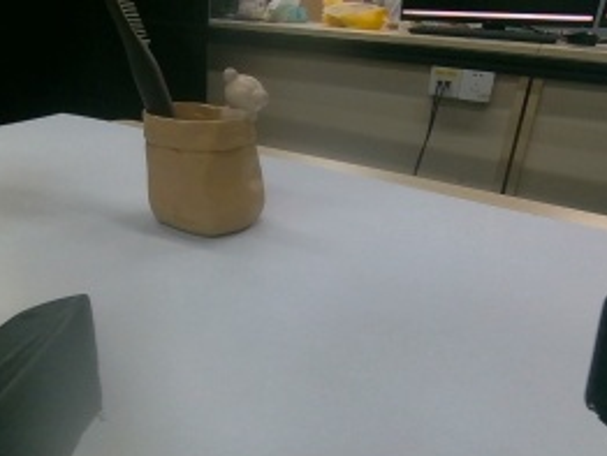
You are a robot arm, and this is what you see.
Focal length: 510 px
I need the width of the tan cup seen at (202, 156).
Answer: The width of the tan cup seen at (202, 156) is 75mm.
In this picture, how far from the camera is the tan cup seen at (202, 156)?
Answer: The depth of the tan cup seen at (202, 156) is 324mm.
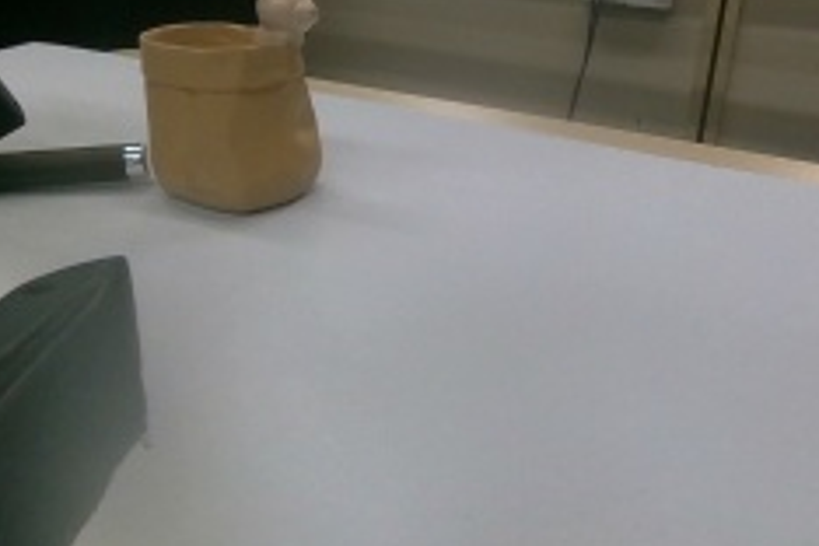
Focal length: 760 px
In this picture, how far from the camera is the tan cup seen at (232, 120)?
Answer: The depth of the tan cup seen at (232, 120) is 344mm.
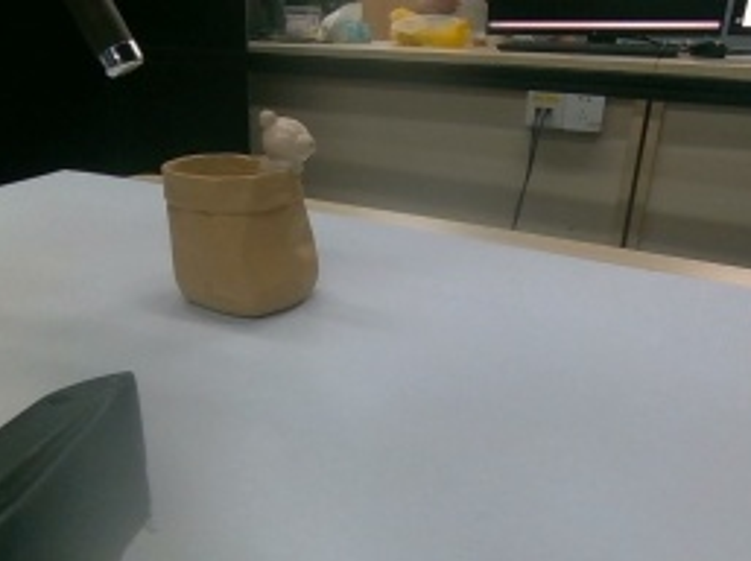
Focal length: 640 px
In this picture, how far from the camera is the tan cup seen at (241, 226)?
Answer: The depth of the tan cup seen at (241, 226) is 334mm.
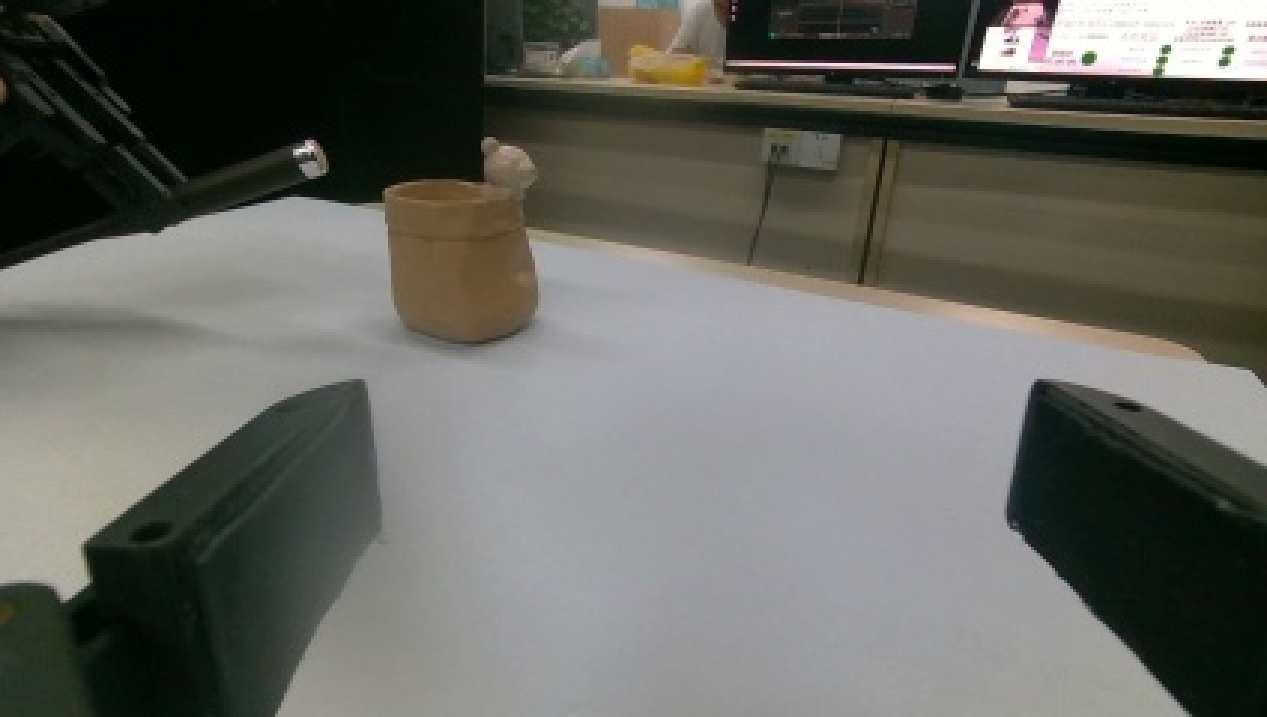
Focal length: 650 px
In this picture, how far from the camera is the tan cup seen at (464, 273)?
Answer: The depth of the tan cup seen at (464, 273) is 346mm.
